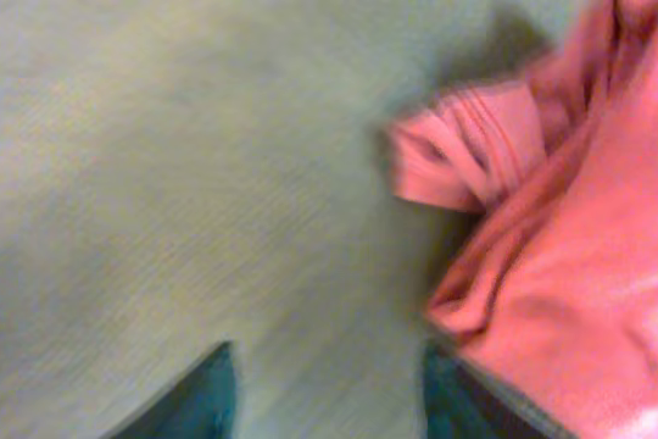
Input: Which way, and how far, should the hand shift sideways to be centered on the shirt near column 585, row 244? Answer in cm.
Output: right by 10.6
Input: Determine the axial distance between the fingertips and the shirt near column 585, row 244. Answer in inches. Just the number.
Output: 2.8
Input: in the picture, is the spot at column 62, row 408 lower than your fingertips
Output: yes
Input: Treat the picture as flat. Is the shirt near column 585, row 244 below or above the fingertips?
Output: above
